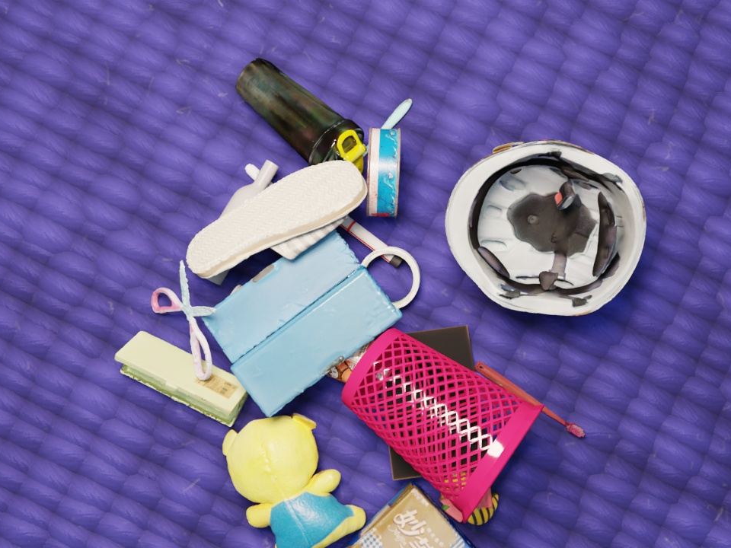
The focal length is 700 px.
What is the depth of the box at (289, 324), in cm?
95.9
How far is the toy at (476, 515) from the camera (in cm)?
101.6
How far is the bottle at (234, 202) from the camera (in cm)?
103.8
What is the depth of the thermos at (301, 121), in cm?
103.3
